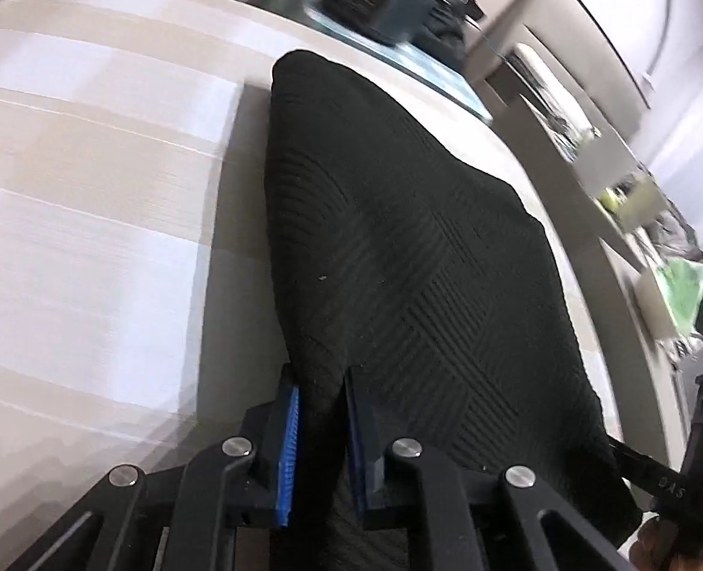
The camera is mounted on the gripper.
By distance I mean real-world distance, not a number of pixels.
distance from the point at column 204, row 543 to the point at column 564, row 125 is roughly 114.1 cm
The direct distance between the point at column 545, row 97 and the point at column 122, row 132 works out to 270.9 cm.
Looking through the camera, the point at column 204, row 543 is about 4.7 cm away.
